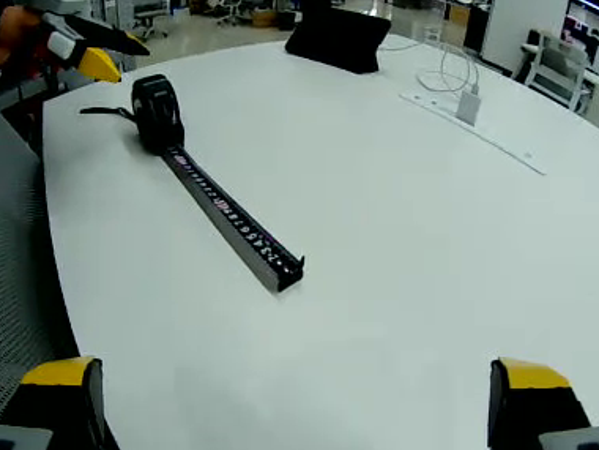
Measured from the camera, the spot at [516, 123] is 22 inches away.
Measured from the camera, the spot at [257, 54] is 28 inches away.
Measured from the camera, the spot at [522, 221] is 13 inches away.
